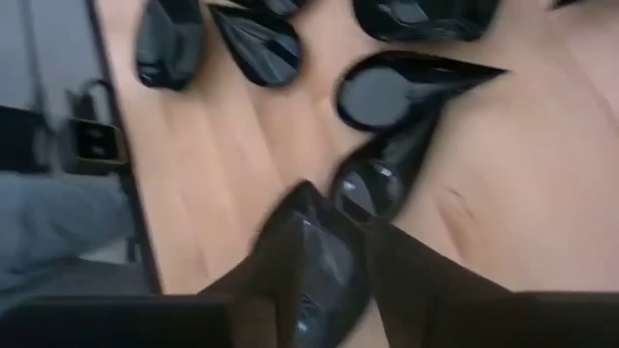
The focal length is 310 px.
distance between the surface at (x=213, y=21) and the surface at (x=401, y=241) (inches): 10
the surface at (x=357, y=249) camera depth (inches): 7
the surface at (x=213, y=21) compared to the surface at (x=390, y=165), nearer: surface at (x=390, y=165)
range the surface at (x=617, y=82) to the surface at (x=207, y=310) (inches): 8
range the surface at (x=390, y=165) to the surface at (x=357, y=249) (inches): 2
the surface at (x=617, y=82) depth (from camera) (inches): 6
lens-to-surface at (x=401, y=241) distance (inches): 3
